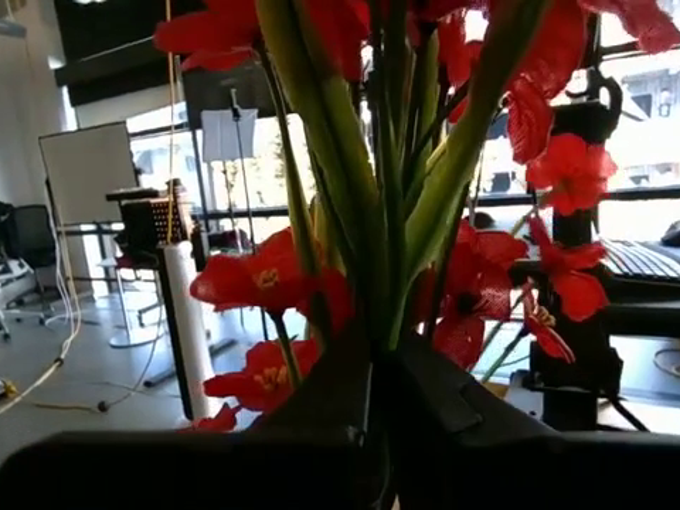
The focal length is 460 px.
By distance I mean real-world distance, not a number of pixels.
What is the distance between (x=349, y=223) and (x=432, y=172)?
0.069 feet

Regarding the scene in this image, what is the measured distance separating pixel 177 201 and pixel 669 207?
2.759 m

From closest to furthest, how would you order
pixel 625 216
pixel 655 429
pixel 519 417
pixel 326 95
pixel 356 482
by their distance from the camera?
pixel 356 482 → pixel 519 417 → pixel 326 95 → pixel 655 429 → pixel 625 216

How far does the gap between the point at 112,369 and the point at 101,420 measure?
2.434ft

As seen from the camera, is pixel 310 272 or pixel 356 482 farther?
pixel 310 272

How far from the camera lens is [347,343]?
88mm

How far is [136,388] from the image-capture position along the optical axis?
2.926 meters

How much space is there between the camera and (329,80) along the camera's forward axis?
0.089m

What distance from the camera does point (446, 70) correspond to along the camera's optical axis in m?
0.101

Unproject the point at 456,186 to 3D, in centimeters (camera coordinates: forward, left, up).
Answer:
(9.7, -2.5, 1.4)

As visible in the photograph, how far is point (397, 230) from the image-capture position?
9.6 cm

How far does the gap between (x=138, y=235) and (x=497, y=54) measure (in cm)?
257.2

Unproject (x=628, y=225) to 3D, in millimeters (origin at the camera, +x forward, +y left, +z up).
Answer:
(2768, -1745, 176)

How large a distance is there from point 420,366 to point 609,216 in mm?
3194

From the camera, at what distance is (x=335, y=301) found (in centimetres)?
10.8

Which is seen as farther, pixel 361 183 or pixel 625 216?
pixel 625 216

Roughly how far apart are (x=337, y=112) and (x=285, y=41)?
0.016m

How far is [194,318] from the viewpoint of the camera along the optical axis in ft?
7.406

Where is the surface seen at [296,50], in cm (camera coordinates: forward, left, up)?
(8.8, 0.8, 3.9)

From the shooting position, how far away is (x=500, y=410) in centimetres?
6.3

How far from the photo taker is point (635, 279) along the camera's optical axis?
84.0 cm

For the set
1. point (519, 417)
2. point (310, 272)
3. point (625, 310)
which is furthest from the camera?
point (625, 310)

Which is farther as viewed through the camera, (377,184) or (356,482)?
(377,184)
